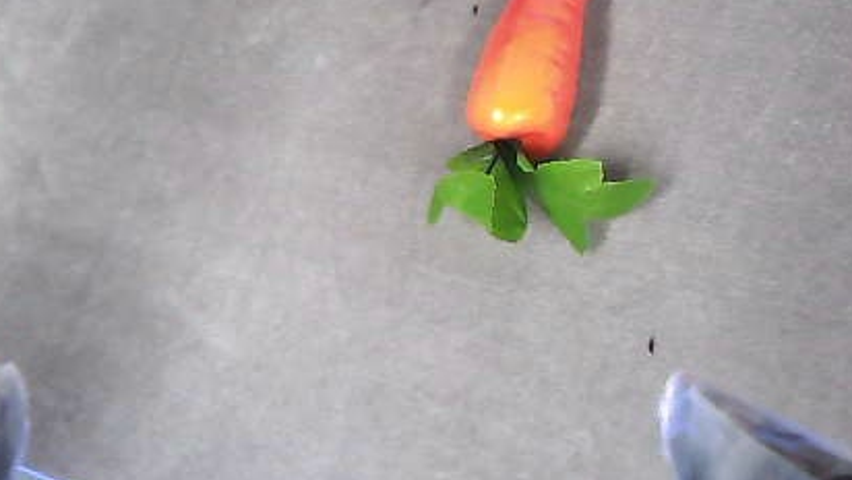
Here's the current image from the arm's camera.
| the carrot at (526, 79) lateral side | right |
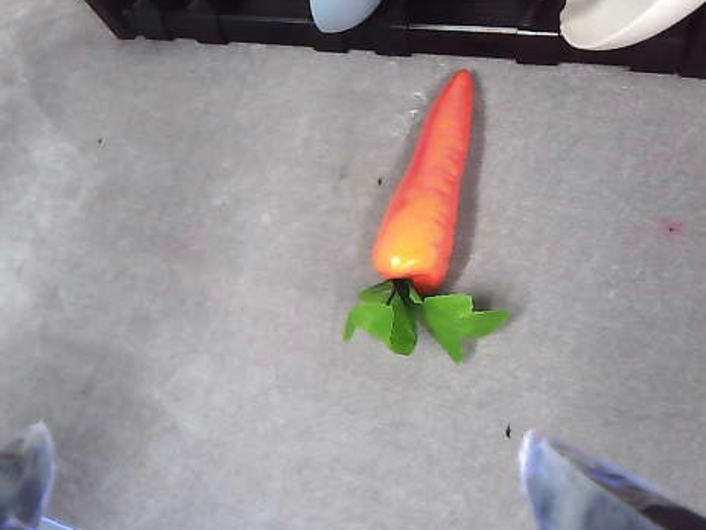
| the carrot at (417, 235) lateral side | right |
